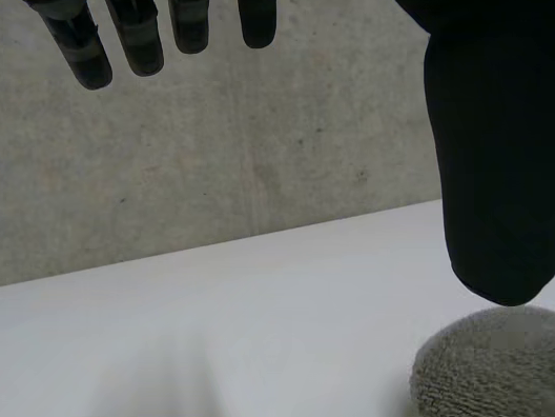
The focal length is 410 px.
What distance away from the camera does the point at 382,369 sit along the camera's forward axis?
1.283 ft

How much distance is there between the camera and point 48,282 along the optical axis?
0.61m

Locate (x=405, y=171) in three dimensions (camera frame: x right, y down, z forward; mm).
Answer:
(246, -72, 798)

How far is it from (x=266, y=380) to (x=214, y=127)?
0.42 meters

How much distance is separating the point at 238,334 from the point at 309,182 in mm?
363

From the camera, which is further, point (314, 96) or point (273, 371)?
point (314, 96)

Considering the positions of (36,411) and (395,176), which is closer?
(36,411)

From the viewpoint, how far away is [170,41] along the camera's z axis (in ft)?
2.06

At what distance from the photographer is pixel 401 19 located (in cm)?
73.5

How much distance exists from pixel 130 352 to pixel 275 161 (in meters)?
0.40

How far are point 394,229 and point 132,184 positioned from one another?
440 millimetres

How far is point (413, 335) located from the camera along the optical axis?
0.43 meters

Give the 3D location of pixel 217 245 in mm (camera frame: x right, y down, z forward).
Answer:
(-100, 62, 685)

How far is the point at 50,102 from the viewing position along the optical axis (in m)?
0.60

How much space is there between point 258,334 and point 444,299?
0.23 metres

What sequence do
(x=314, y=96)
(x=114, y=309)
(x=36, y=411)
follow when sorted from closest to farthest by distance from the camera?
(x=36, y=411) → (x=114, y=309) → (x=314, y=96)

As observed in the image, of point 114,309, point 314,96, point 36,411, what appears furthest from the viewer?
point 314,96

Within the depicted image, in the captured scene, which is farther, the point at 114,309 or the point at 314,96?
the point at 314,96

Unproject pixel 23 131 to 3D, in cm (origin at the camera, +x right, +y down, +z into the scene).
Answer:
(-37.2, -11.3, 59.4)

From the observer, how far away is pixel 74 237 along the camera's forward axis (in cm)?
64.4

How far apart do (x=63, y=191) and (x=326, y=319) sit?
0.44 meters

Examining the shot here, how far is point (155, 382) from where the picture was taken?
1.263 ft

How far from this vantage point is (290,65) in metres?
0.69
